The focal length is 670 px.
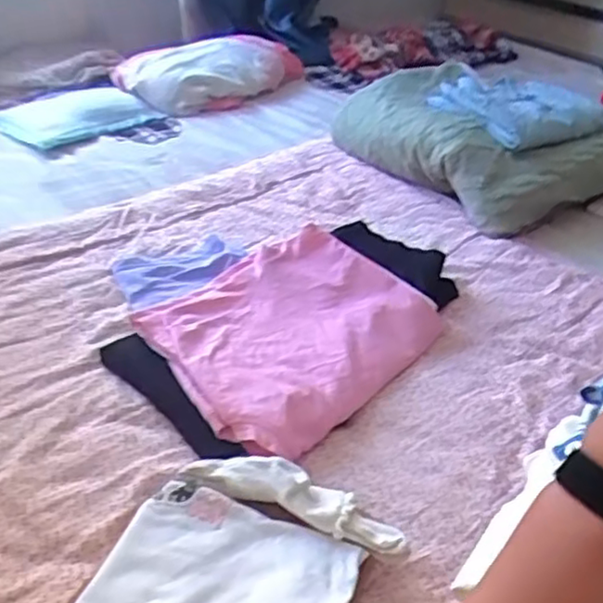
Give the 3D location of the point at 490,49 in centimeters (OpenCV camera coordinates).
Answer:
(56.6, -75.5, 200.4)

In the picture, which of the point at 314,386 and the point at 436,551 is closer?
the point at 436,551

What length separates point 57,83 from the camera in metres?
1.576

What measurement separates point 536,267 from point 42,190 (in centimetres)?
87.0

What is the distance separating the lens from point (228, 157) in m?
1.433

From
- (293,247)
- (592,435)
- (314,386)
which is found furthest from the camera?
(293,247)

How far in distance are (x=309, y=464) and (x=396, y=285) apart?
327 mm

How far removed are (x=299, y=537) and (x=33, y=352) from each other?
424 mm

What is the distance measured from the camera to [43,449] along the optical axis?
69.3 centimetres

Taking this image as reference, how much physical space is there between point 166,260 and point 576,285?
0.636 metres

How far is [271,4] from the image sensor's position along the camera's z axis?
1836mm

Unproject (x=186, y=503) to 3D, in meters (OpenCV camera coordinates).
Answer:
(-0.105, 0.184, 0.613)

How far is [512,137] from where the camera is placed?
1160 mm

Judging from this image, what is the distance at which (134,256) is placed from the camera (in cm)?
102.4

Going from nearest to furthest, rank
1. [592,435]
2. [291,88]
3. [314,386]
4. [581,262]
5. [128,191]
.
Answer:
[592,435] → [314,386] → [581,262] → [128,191] → [291,88]

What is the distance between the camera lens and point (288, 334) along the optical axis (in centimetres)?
84.0

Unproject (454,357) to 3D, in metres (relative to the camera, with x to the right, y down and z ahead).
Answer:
(0.200, 0.073, 0.876)

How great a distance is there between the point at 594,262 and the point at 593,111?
349 mm

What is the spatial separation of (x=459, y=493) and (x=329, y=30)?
1832mm

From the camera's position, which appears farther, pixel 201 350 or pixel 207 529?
pixel 201 350

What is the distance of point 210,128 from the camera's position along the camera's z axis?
5.080 ft

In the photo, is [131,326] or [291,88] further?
[291,88]

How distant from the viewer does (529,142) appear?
1171 mm
